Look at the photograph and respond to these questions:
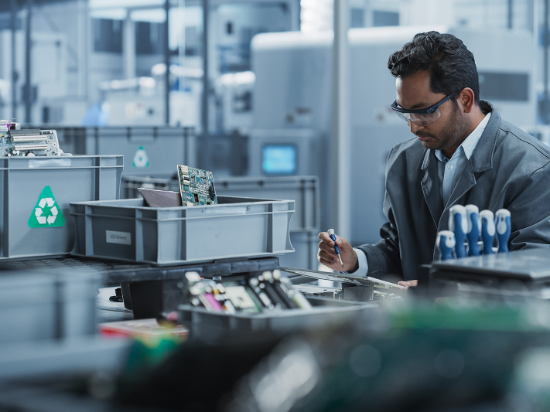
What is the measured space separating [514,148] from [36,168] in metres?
1.25

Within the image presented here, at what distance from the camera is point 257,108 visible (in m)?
6.97

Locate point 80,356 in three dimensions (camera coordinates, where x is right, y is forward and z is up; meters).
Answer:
(-0.21, 0.85, -0.16)

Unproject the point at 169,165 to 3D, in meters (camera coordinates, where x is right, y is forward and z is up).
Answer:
(-0.61, 4.52, 0.23)

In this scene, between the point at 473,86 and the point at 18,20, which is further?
the point at 18,20

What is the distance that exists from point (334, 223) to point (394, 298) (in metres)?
4.32

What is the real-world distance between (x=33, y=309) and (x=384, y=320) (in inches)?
16.9

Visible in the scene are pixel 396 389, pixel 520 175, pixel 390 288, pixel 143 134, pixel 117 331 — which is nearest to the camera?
pixel 396 389

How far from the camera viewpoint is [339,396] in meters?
0.71

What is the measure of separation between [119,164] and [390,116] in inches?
185

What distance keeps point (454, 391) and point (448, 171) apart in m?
1.58

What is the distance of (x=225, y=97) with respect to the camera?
757 cm

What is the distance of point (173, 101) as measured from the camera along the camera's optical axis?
304 inches

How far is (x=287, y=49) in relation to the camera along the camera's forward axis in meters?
6.75

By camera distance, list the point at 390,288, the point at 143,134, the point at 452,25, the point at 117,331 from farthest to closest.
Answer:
the point at 452,25
the point at 143,134
the point at 390,288
the point at 117,331

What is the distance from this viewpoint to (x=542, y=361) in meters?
0.75

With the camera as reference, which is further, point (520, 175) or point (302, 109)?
point (302, 109)

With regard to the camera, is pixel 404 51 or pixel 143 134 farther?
pixel 143 134

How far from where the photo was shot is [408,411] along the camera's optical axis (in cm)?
70

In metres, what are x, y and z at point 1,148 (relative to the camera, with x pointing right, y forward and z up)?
(-0.65, 1.88, 0.14)

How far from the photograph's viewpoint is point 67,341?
981 mm

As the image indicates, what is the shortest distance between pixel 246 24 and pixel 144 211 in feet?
20.6

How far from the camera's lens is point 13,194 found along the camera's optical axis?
1.81 m
